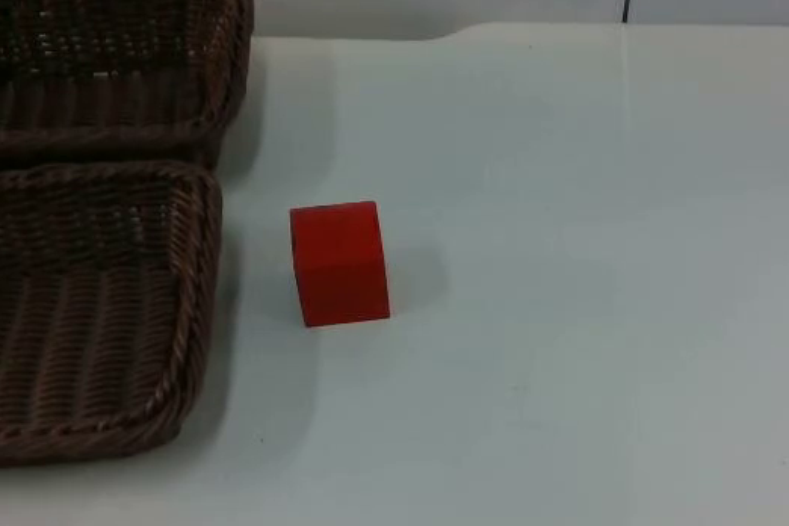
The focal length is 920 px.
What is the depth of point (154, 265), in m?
0.54
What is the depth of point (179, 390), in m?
0.43
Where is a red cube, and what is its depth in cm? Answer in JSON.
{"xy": [336, 241], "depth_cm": 49.7}
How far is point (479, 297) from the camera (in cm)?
53.8
